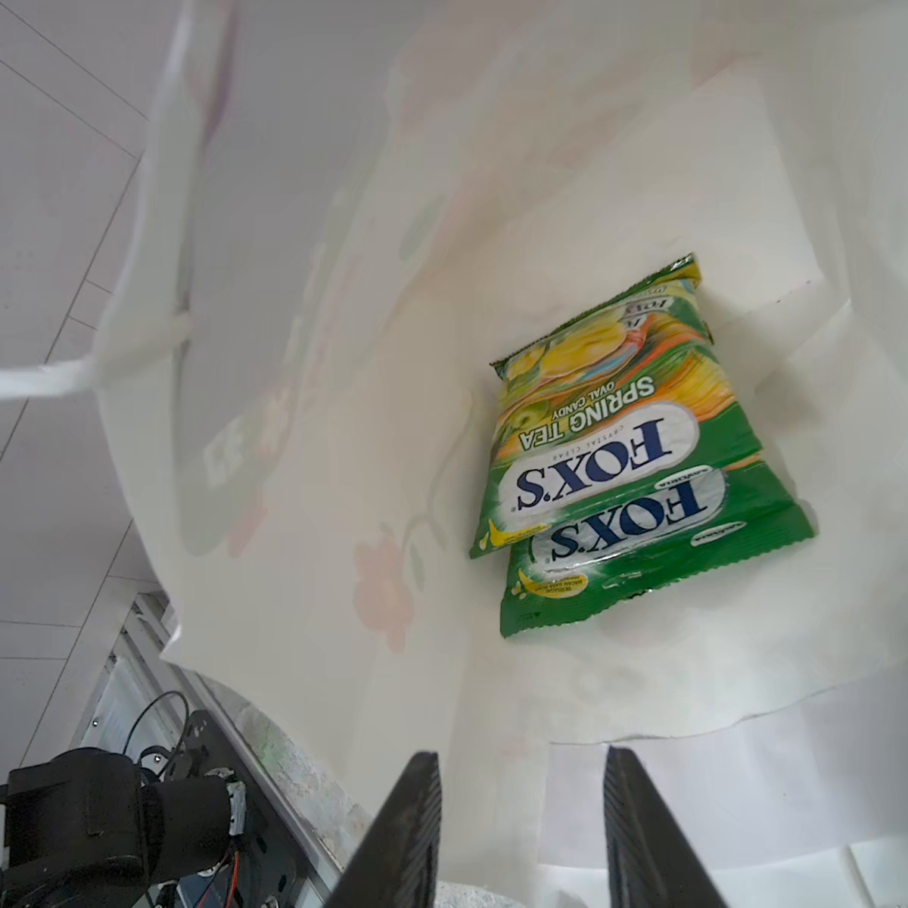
Q1. Is the gripper more to the left than the green packet at <709, 521> is? Write 1 for yes and 0 for no.
A1. 1

Q2. Along the line the hand is pointing, how far ahead of the fingertips does the green packet at <709, 521> lie in metres?
A2. 0.120 meters forward.

